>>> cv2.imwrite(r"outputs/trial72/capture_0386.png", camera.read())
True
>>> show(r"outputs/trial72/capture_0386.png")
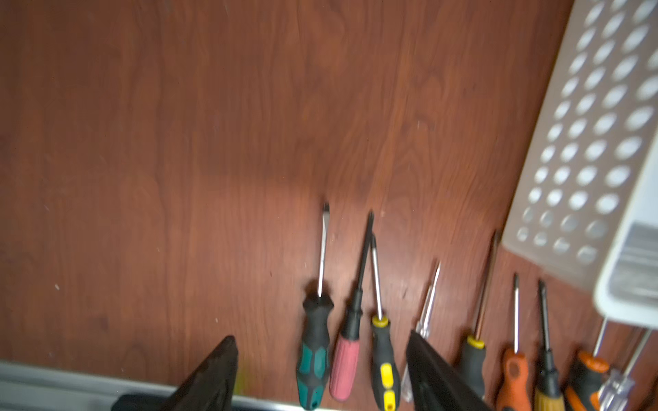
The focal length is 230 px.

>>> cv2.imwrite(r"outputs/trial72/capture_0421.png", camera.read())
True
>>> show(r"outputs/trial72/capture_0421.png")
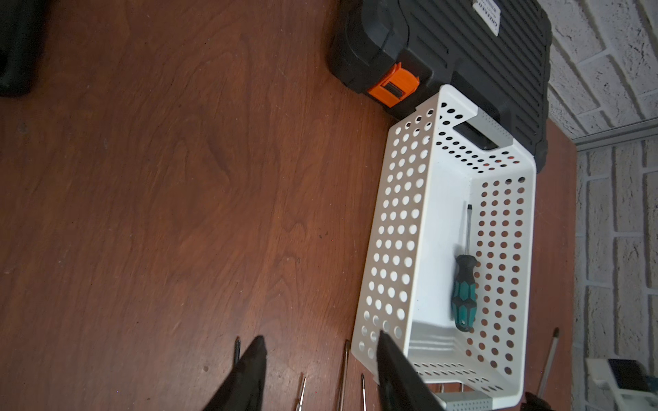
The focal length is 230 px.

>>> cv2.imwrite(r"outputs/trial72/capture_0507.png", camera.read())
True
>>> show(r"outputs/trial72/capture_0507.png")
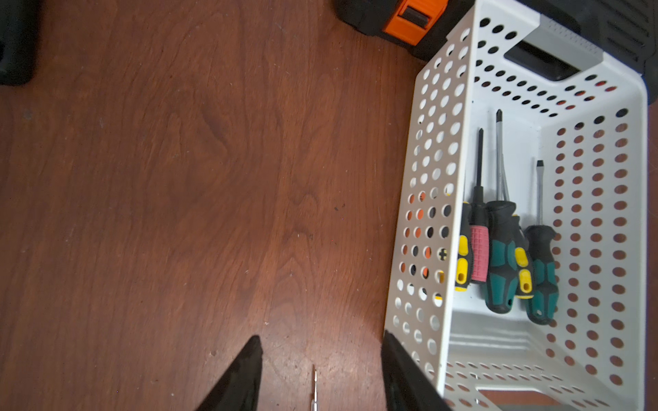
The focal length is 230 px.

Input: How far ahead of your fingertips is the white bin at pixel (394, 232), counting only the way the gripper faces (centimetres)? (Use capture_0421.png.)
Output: Depth-wise, along the approach, the white bin at pixel (394, 232) lies in front of the fingers by 14.7 centimeters.
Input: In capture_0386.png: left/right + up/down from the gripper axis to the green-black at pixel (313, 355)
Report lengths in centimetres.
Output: To face the green-black at pixel (313, 355) head-on, the hand should translate 0.8 centimeters left and 10.8 centimeters down.
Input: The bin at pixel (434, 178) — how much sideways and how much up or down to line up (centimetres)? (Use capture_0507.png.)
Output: The in-plane displacement between the gripper axis and the bin at pixel (434, 178) amounts to 9.3 centimeters right and 2.5 centimeters up.
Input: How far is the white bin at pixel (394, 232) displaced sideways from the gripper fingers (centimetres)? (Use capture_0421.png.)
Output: The lateral shift required before the jaws line up with the white bin at pixel (394, 232) is 7.8 centimeters right.
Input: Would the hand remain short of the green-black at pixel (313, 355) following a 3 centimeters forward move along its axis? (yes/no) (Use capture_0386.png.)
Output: yes
